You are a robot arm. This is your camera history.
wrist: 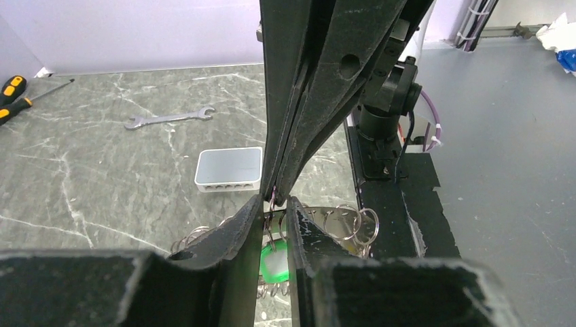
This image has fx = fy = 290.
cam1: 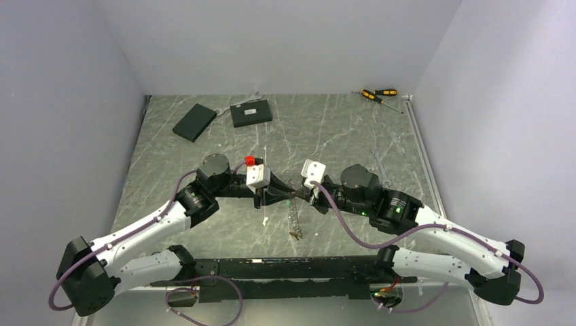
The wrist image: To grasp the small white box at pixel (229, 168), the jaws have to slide left.
